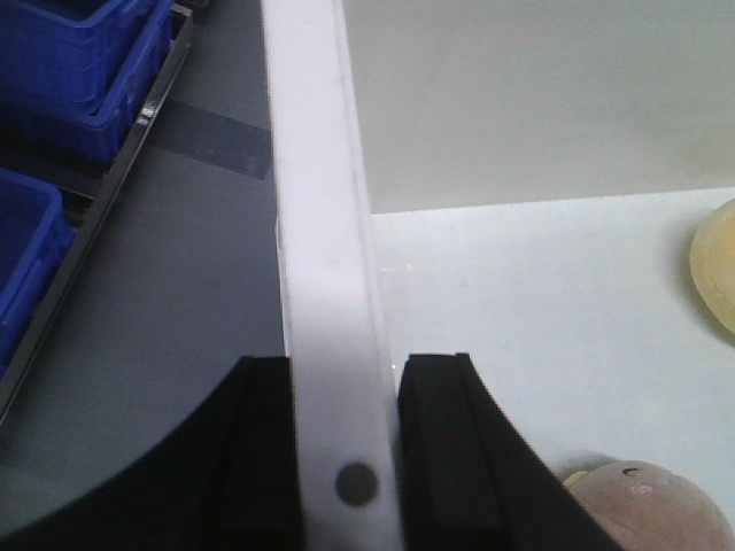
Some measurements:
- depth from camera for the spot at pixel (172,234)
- 126.5 centimetres.
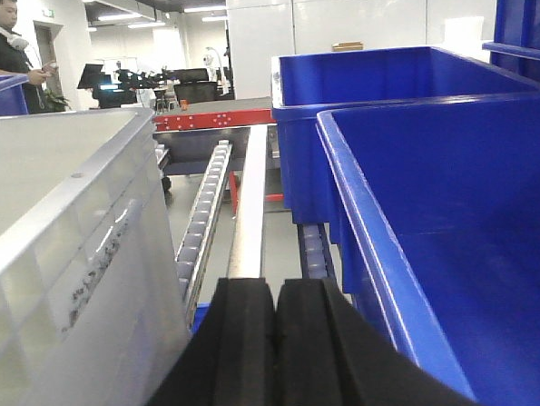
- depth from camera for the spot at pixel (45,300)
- 17.4 centimetres.
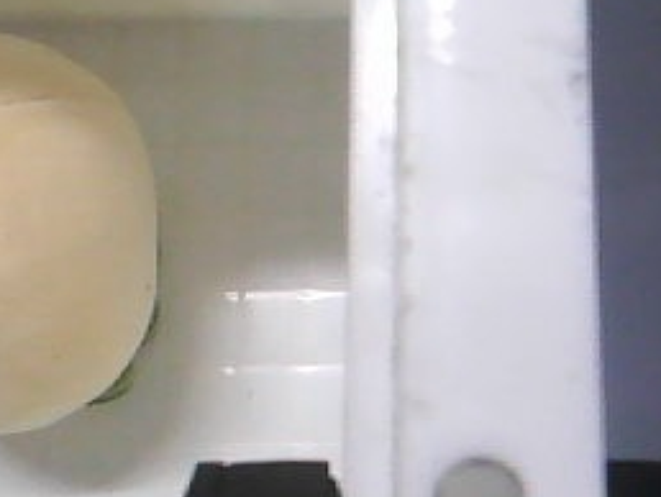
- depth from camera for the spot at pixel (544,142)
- 9.1 centimetres.
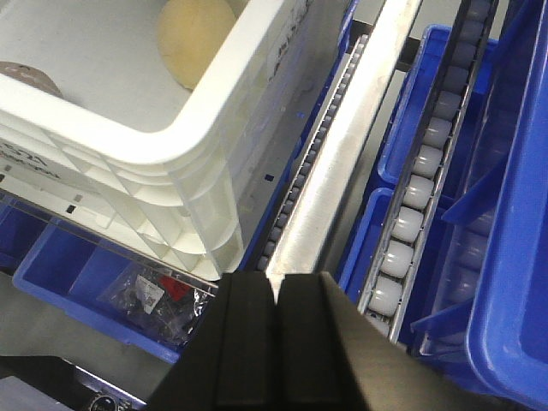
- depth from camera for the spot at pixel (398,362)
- 7.2 centimetres.
